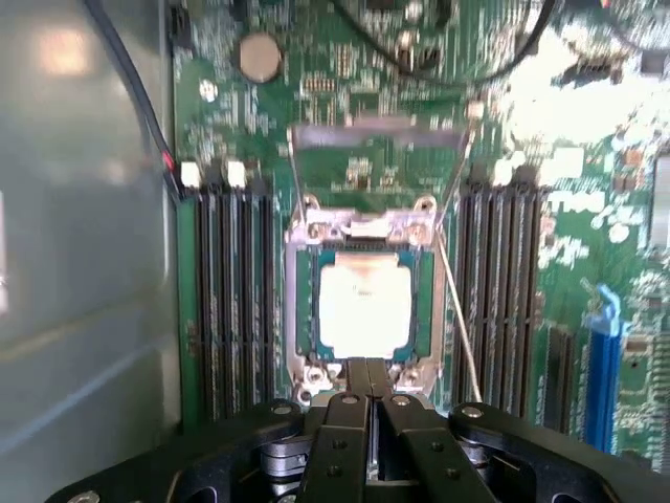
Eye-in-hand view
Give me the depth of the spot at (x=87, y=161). 133 mm
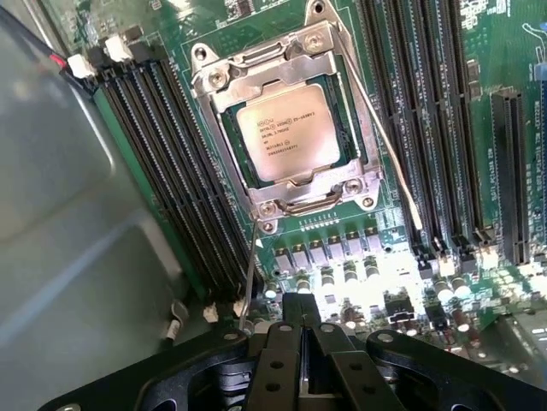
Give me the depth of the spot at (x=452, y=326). 202 mm
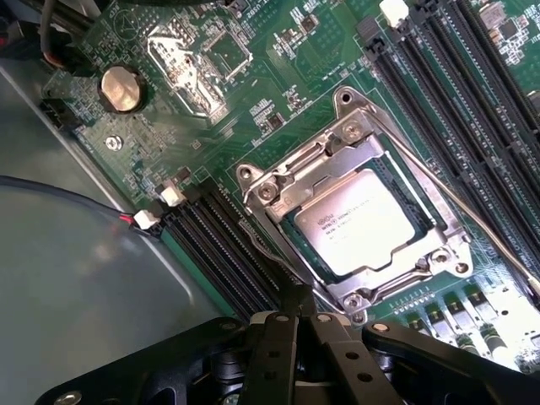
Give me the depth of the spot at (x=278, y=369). 78 mm
